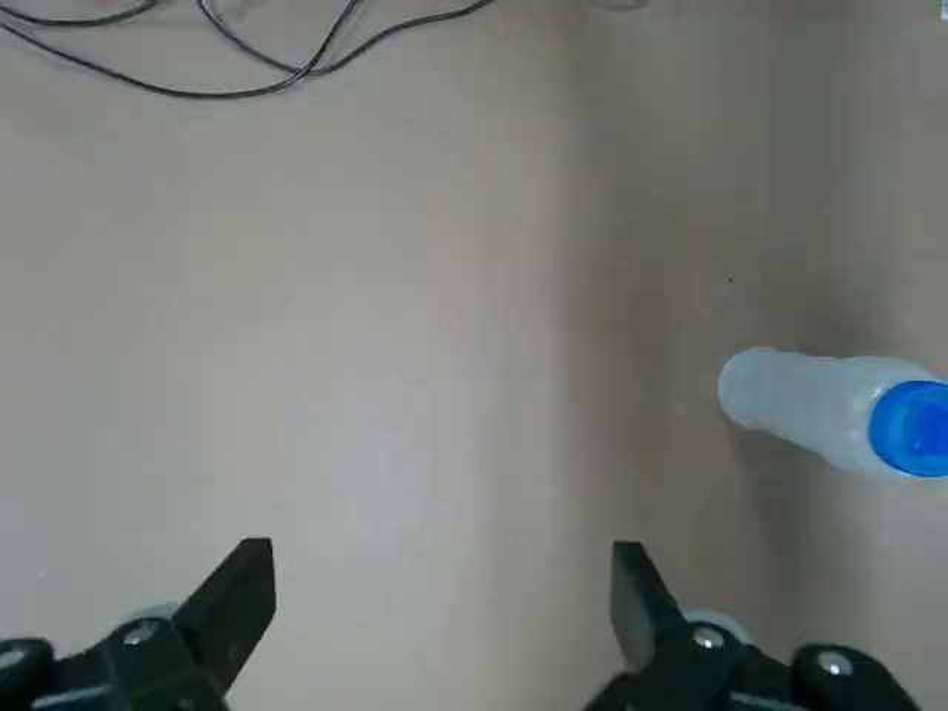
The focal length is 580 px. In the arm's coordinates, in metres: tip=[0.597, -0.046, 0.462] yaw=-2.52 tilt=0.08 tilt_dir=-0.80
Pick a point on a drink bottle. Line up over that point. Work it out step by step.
Drink bottle: at (830, 414)
Where the gripper would land: (481, 392)
Error right in the image: about 0.261 m
Error up in the image: about 0.002 m
Image right, in the arm's axes = (cos(yaw), sin(yaw)) = (cos(-2.52), sin(-2.52)) = (-0.813, -0.582)
Image up, in the arm's axes = (-sin(yaw), cos(yaw)) = (0.582, -0.813)
Move = error right * image right + error up * image up = 0.261 * (-0.813, -0.582) + 0.002 * (0.582, -0.813) = (-0.211, -0.154) m
Target = tip + move = (0.597, -0.046) + (-0.211, -0.154) = (0.386, -0.200) m
Distance to move = sqrt((-0.211)^2 + (-0.154)^2) = 0.261 m
Lined up before moving (within 0.02 m)? 0.261 >= 0.02, so no
